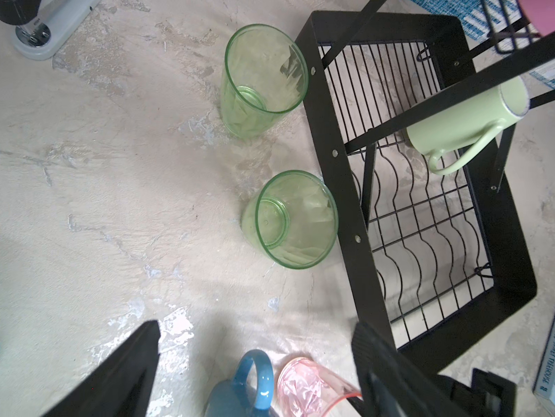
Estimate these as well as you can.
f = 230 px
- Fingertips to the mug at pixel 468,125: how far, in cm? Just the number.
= 35.9
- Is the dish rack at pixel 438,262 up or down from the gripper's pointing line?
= down
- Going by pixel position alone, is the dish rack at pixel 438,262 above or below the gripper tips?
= above
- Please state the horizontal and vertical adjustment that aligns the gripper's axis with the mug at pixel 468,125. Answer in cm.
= 26.6 to the right and 3.7 up
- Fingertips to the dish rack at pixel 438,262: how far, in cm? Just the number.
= 40.0
